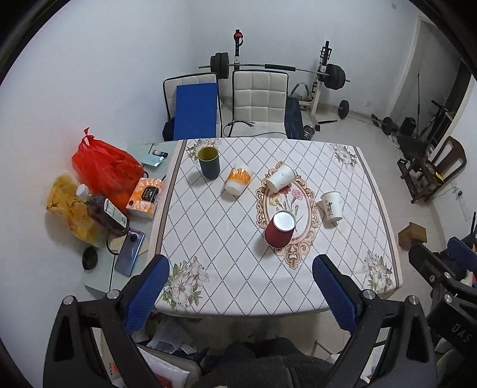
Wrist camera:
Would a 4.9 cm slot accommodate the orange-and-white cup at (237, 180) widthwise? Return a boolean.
false
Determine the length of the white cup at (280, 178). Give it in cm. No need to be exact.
about 10 cm
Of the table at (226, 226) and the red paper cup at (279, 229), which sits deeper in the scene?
the table
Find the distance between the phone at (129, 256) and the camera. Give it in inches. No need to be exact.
about 19 in
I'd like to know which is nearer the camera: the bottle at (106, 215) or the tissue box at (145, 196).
the bottle
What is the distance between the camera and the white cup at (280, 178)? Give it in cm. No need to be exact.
about 58 cm
